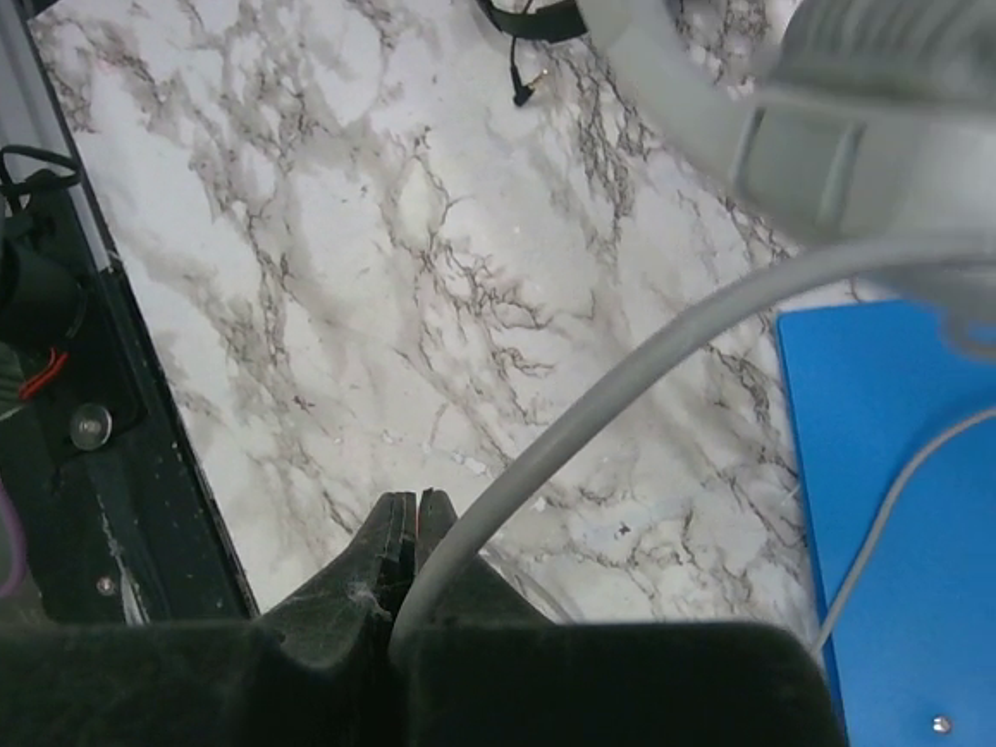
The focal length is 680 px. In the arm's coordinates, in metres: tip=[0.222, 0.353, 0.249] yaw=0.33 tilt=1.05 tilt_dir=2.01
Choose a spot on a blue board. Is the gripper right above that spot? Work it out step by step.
Blue board: at (876, 382)
Where the gripper would land: (521, 520)
Offset right in the picture ≈ 0.183 m
Offset up in the picture ≈ 0.065 m
Picture right, in the arm's axes = (cos(yaw), sin(yaw)) = (cos(0.33), sin(0.33)) = (0.946, 0.324)
Picture up, in the arm's axes = (-sin(yaw), cos(yaw)) = (-0.324, 0.946)
Move = offset right × picture right + offset up × picture up = 0.183 × (0.946, 0.324) + 0.065 × (-0.324, 0.946) = (0.152, 0.121) m
Goal = tip + move = (0.222, 0.353) + (0.152, 0.121) = (0.374, 0.474) m
Distance to move = √(0.152² + 0.121²) = 0.194 m
Lined up (within 0.02 m)? 0.194 ≥ 0.02, so no
